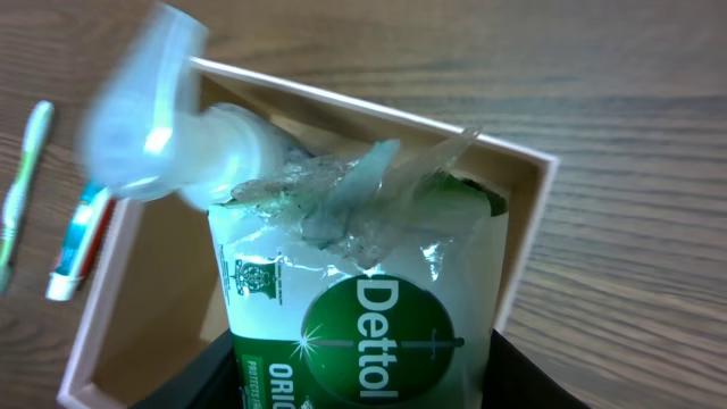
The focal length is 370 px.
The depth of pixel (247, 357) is 6.9 centimeters.
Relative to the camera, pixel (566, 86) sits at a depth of 22.8 centimeters.
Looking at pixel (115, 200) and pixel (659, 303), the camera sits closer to pixel (659, 303).
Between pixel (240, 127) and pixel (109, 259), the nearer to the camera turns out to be pixel (240, 127).
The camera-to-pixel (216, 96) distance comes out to 20.8 centimeters.
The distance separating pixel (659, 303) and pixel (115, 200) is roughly 40.0 centimeters.
